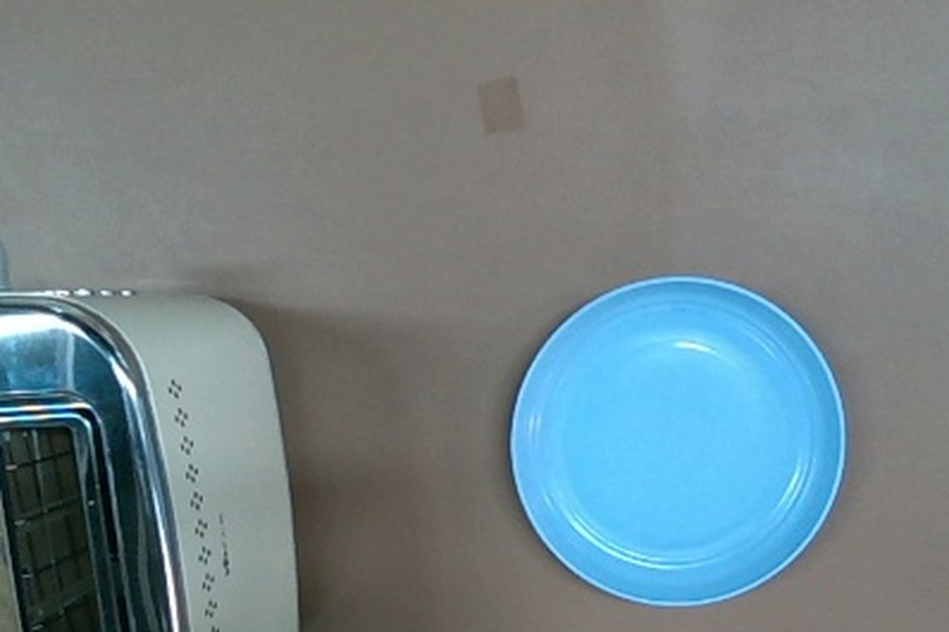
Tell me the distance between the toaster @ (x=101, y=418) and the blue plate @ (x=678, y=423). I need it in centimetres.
about 31.7 cm
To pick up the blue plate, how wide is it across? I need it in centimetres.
about 20.0 cm
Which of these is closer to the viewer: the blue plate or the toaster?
the toaster
